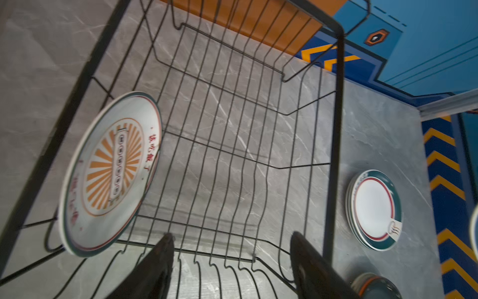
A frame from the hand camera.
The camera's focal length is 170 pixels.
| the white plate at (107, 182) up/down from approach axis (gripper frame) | 3.0 cm down |
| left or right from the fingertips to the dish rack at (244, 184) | right |
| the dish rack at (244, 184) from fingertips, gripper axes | 2.8 cm to the right; 13.3 cm down; 21.7 cm forward |
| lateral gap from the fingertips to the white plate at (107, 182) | 14.0 cm to the left |
